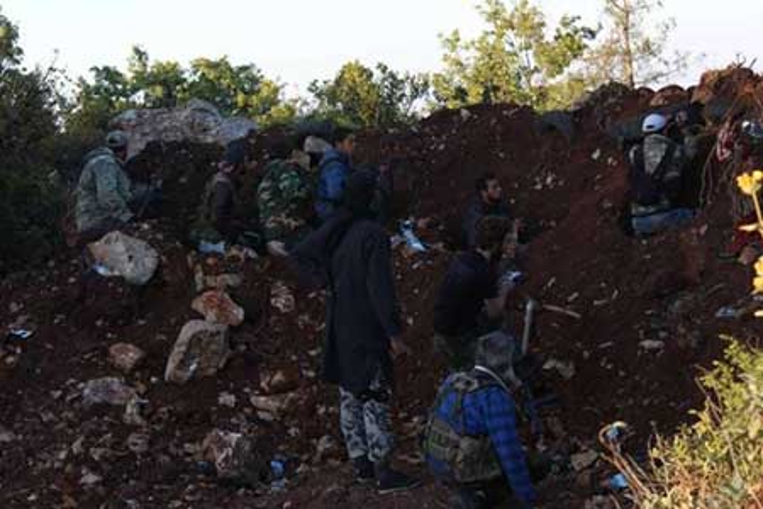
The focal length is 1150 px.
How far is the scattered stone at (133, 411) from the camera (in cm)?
769.3
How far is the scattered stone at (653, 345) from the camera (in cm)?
714.3
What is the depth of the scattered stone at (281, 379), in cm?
800.8
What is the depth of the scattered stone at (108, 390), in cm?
797.7
